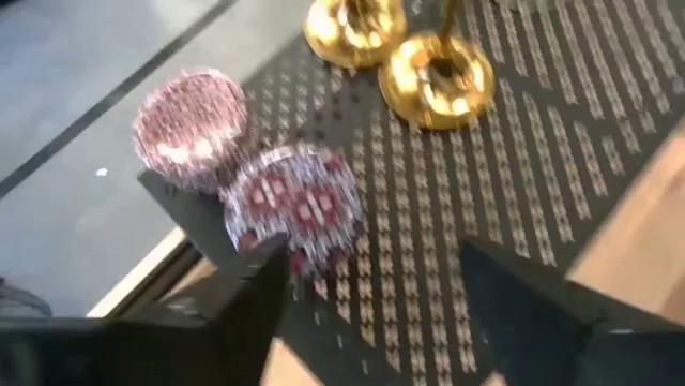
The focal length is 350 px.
Input: Q: fingertip offset to the round patterned holder at (291, 196) in gripper frame?
[1] 3.3 cm left / 0.4 cm up / 4.5 cm forward [2] 3.3 cm right / 0.4 cm up / 4.5 cm forward
Output: 1
